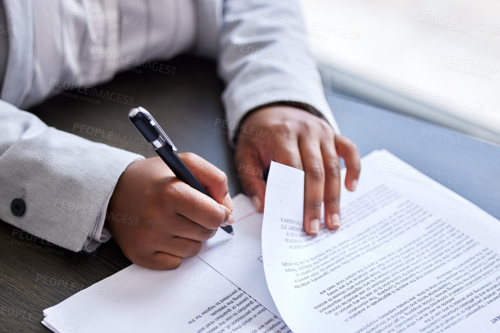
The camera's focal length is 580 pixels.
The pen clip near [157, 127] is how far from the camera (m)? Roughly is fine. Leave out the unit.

0.43

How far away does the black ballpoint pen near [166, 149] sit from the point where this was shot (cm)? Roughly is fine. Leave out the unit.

45

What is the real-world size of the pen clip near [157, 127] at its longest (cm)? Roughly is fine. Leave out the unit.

4

